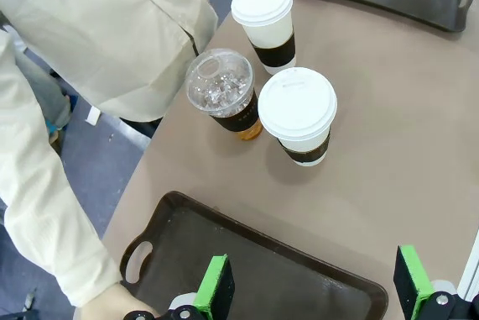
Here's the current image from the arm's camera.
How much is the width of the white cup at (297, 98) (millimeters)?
A gripper closing on the white cup at (297, 98) needs an opening of about 83 millimeters.

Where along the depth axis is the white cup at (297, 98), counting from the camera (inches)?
The distance from the camera to the white cup at (297, 98) is 13.1 inches.

